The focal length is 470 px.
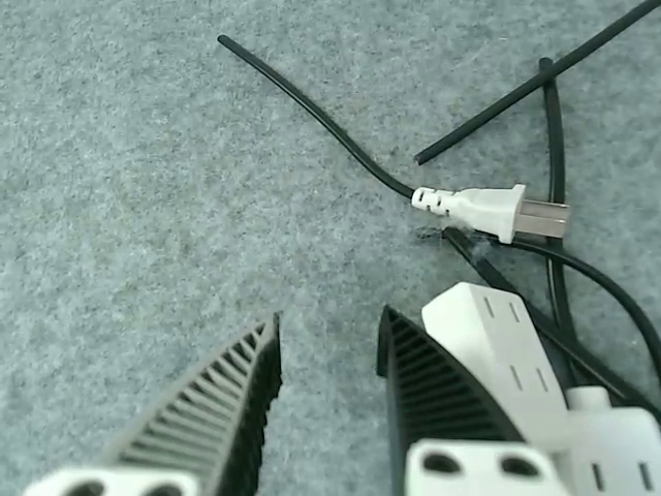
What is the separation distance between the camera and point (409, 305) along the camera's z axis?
0.17 metres

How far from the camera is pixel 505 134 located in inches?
7.42

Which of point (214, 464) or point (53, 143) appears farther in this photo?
point (53, 143)

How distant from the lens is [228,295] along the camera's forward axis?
0.19m

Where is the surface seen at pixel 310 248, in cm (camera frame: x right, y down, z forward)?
(-0.7, 0.0, 18.8)

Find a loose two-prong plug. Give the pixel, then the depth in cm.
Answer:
(484,209), 16.2 cm

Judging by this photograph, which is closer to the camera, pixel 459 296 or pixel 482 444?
pixel 482 444

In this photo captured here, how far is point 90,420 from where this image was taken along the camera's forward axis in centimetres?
18.0

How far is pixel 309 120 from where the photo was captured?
0.21 meters

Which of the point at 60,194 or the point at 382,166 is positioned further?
the point at 60,194

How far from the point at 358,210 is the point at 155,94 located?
121mm

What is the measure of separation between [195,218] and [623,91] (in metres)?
0.18

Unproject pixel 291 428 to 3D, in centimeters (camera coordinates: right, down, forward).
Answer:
(-1.3, 6.4, 16.6)

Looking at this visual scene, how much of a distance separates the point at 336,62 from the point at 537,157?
0.325 ft

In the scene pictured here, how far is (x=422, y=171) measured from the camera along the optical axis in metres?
0.19

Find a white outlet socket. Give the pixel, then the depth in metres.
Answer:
[491,336], 0.136 metres

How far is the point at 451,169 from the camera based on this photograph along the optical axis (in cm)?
18.8

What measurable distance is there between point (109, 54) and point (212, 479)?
0.24 meters

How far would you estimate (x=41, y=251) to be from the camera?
0.693 ft
